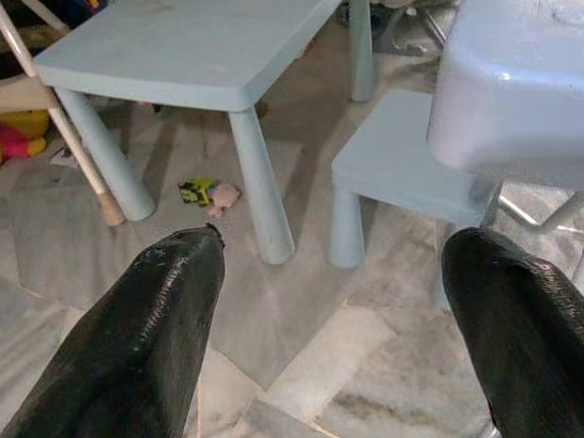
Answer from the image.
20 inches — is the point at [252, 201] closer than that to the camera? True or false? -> False
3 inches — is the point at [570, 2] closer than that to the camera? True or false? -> False
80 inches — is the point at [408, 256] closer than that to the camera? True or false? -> True
